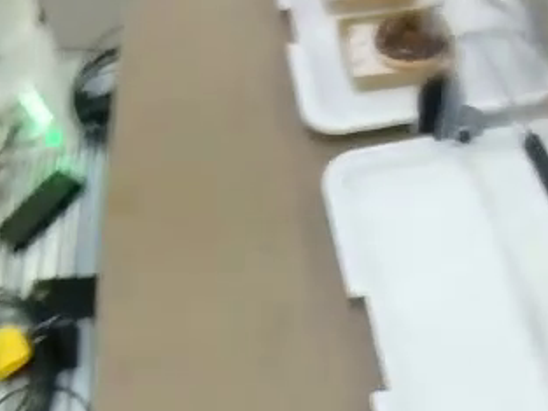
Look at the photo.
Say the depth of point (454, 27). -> 56.2 centimeters
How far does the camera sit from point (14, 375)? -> 75.3 centimeters
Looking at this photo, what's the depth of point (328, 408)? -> 52.6 centimeters
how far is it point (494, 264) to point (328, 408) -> 21.4 centimeters
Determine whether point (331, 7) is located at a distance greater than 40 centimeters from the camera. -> yes
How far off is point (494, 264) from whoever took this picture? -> 58.5 centimeters
